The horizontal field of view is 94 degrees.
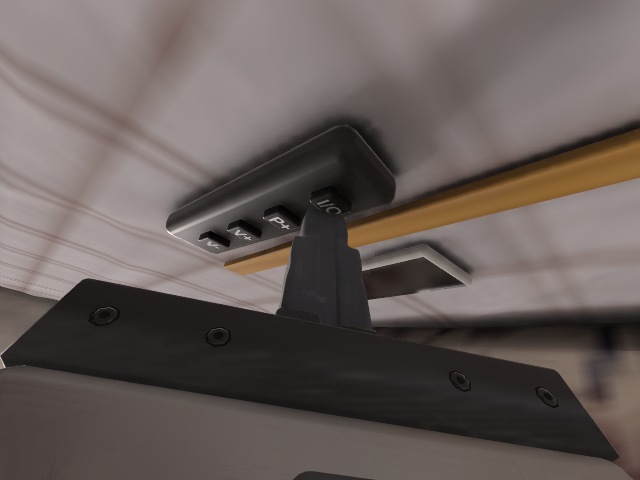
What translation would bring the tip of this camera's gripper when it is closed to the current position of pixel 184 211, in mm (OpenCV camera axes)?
(-94, -14, 52)

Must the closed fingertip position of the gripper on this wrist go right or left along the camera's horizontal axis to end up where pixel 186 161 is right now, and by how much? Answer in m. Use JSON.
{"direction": "left", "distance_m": 0.080}

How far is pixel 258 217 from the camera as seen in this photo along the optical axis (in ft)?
0.589

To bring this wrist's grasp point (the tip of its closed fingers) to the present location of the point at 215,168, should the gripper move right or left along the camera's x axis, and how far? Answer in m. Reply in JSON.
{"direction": "left", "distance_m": 0.064}

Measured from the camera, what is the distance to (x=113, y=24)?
0.111 meters

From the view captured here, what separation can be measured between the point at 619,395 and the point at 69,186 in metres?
0.478

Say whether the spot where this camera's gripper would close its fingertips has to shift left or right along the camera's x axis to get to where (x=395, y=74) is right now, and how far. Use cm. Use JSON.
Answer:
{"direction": "right", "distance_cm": 2.7}

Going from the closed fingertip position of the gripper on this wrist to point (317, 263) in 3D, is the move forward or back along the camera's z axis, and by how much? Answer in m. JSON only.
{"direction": "back", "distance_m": 0.045}

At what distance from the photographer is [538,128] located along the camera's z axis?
0.123 meters

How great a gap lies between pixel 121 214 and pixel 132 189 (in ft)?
0.134

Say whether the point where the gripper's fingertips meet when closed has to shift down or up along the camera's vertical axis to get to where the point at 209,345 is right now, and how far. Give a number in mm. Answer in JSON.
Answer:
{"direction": "down", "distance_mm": 25}

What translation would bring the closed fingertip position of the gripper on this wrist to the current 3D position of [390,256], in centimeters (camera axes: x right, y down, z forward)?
(5.4, 1.9, 8.3)

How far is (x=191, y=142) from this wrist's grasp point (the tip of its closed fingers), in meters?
0.085

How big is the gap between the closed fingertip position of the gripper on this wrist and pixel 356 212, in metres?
0.021

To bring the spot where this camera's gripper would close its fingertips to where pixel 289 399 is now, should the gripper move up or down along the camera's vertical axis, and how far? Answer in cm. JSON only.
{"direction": "down", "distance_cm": 3.3}

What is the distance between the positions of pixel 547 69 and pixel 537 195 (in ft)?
0.207

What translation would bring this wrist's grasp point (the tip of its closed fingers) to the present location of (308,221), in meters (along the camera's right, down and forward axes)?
(-0.006, -0.002, -0.019)

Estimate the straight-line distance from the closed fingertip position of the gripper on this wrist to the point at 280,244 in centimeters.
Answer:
11.0

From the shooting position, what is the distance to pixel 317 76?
11.7 cm

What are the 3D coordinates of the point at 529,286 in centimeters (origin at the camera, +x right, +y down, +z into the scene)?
(18.6, 4.1, 26.5)
